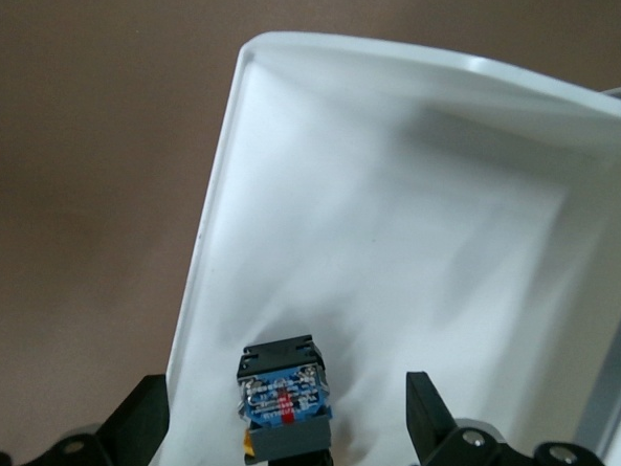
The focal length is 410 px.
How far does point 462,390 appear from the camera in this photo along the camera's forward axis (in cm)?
21.1

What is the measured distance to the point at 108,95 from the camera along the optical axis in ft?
1.198

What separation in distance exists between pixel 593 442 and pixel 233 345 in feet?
0.548

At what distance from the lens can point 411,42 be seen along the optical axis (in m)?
0.372

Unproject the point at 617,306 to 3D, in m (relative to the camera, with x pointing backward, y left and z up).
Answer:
(-0.177, -0.136, -0.033)

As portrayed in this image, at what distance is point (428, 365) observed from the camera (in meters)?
0.208

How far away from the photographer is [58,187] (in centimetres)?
37.3

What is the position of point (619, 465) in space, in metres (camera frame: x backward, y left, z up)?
(-0.166, -0.128, -0.096)

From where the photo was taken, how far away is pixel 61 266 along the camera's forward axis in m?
0.385

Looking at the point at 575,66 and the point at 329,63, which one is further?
the point at 575,66

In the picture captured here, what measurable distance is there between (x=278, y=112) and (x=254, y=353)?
0.369ft

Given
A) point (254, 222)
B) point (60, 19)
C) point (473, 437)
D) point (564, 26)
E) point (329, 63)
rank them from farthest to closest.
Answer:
point (564, 26) → point (60, 19) → point (254, 222) → point (329, 63) → point (473, 437)

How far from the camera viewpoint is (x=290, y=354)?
18.5cm

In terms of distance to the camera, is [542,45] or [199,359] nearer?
[199,359]

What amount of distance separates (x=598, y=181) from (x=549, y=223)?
0.028 meters

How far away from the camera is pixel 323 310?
200 millimetres

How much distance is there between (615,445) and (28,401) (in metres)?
0.482
